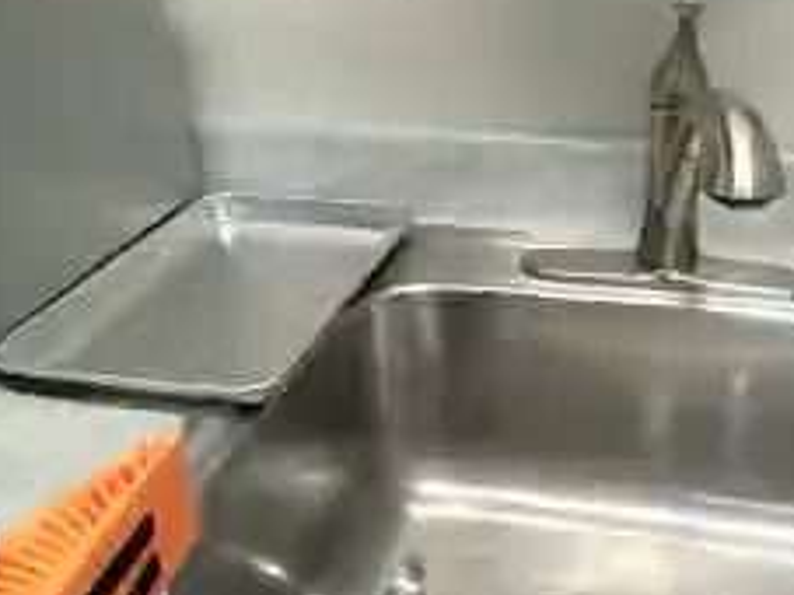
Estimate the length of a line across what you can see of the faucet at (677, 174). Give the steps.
Real span ≈ 23.1 cm
Edges: (670, 281), (690, 2)
Span in pixels = √((690 - 670)² + (281 - 2)²) = 280 px
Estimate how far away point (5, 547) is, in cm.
13.7
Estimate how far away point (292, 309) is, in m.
0.703
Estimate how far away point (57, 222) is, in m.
0.670
